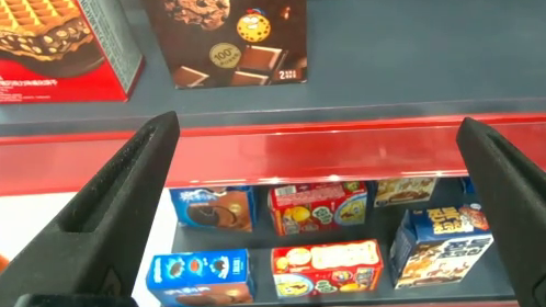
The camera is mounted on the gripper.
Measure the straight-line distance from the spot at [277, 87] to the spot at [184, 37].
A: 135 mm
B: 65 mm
B
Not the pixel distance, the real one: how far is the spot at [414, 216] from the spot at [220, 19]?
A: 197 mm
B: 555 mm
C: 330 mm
C
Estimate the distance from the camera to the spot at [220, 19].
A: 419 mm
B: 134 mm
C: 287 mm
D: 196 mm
D
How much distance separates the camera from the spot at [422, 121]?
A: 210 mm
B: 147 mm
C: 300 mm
A
